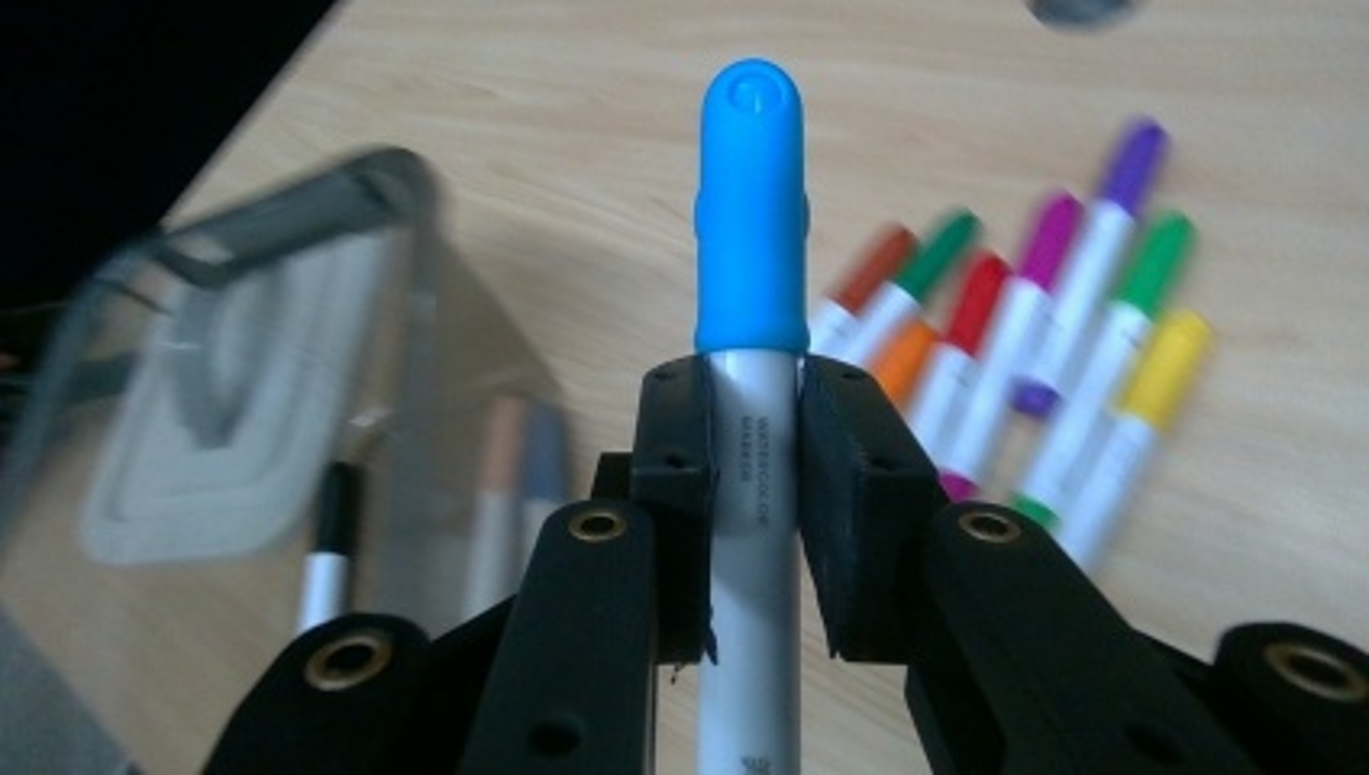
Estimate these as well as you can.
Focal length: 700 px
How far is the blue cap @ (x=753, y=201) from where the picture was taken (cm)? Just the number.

10.4

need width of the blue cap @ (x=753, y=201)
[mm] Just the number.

17

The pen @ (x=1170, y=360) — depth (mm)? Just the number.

237

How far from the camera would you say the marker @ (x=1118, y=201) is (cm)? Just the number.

26.7

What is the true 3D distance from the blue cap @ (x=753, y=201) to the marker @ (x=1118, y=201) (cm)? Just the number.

23.1

